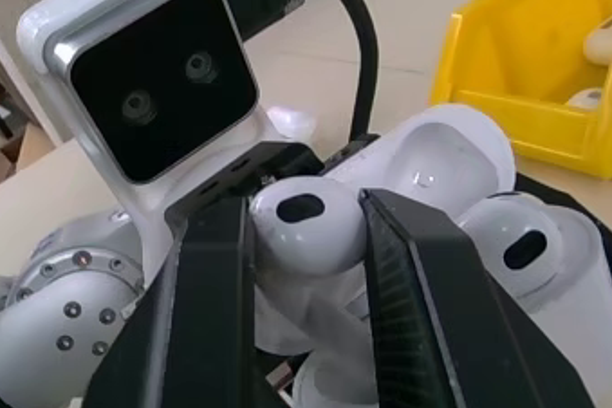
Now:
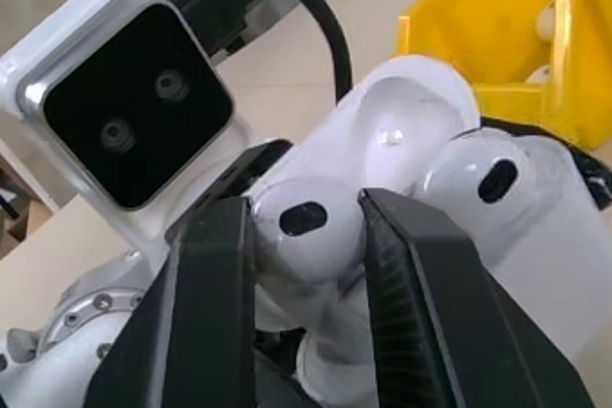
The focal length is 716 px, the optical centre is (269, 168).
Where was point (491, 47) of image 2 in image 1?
[536, 59]
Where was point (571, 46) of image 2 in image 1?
out of view
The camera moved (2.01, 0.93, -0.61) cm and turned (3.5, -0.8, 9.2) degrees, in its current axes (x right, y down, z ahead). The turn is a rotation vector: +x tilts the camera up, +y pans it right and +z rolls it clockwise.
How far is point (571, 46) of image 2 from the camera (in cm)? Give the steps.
Same point in image 1: out of view, so can't triangulate
Depth ≈ 32.8 cm
